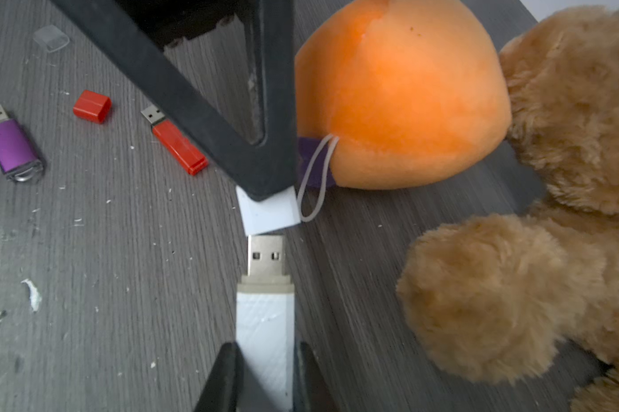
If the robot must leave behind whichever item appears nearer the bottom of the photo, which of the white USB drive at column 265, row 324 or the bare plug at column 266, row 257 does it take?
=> the bare plug
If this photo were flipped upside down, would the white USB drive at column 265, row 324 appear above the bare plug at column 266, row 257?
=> yes
